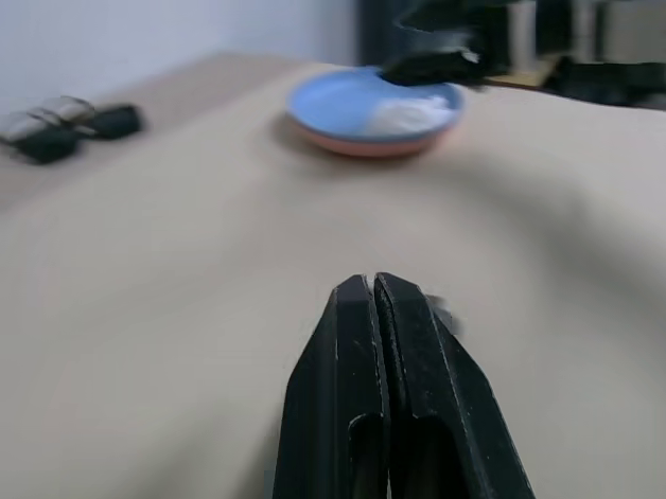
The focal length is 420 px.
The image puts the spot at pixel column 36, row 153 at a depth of 0.455 m.
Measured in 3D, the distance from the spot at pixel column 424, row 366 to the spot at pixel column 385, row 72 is 0.330 m.
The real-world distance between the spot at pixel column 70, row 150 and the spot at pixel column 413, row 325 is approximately 0.523 m.
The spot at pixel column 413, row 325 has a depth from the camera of 0.071 m.
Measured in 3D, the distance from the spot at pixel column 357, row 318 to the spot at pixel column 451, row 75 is 0.290 m.
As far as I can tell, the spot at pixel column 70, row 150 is 0.471 m from the camera.
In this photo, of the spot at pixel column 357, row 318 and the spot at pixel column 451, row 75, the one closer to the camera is the spot at pixel column 357, row 318.
